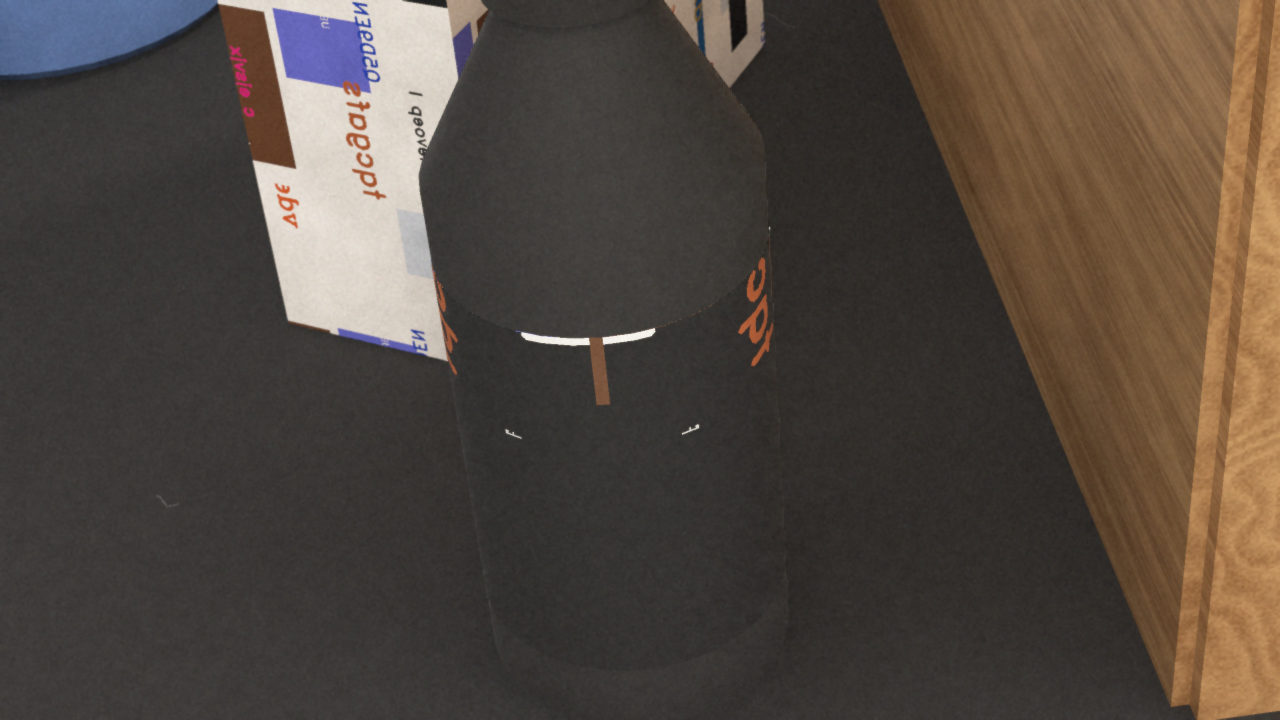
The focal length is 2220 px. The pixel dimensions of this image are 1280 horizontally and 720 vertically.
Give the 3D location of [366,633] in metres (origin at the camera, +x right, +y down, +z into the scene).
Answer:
(-0.055, 0.055, 0.443)

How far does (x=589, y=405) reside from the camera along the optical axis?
0.370 metres

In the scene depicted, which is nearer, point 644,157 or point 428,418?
point 644,157

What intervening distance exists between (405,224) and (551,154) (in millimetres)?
145

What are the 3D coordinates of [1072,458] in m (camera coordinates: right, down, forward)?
(0.090, 0.021, 0.464)

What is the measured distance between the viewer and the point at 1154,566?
410 millimetres

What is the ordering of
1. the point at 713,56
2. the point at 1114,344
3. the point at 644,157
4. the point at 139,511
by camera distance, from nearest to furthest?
1. the point at 644,157
2. the point at 1114,344
3. the point at 139,511
4. the point at 713,56

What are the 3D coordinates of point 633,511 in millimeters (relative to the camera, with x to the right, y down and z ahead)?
(-1, 26, 385)

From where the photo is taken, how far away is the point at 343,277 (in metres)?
0.509

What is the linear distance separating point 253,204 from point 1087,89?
241mm

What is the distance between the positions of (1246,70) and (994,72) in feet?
0.534

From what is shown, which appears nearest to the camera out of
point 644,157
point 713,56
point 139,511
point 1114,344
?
point 644,157

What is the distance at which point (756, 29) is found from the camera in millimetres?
605

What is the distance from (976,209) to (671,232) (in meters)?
0.191

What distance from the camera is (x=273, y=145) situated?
19.41 inches

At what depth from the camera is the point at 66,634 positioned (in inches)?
17.71

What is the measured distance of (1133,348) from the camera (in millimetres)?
404

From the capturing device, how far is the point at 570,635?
406mm

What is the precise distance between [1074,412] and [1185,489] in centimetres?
7.5

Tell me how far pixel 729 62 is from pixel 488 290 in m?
0.244

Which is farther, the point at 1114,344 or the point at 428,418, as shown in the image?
the point at 428,418

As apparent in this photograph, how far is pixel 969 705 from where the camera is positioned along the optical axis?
415 millimetres
